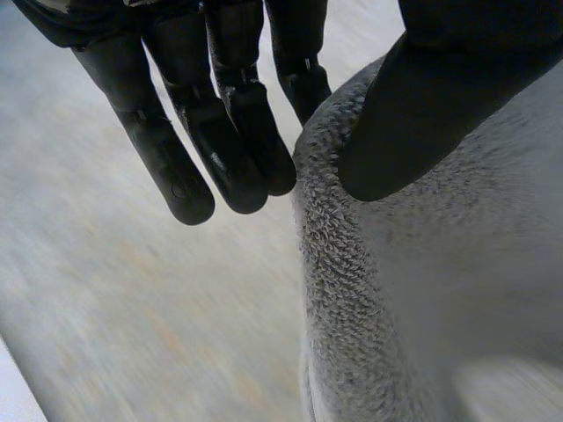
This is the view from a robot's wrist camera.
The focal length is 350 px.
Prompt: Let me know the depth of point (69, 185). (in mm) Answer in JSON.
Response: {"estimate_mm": 744}

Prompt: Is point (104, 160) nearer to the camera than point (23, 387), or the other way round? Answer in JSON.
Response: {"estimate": "point (23, 387)"}

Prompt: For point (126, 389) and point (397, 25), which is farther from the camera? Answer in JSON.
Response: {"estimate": "point (397, 25)"}

